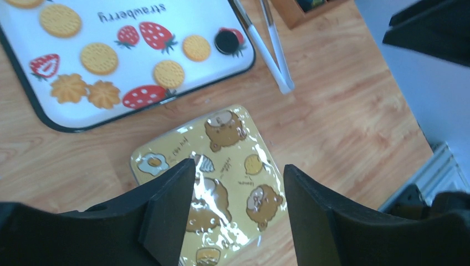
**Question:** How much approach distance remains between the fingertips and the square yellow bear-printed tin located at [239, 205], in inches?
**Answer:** 2

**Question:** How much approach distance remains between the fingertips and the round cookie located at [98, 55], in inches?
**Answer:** 9

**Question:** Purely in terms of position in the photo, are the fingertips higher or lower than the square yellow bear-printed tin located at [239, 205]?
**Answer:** higher

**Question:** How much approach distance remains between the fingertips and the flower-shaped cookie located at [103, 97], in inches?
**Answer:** 7

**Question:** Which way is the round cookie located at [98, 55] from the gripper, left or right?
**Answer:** left

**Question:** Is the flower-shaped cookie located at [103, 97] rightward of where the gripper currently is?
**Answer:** no

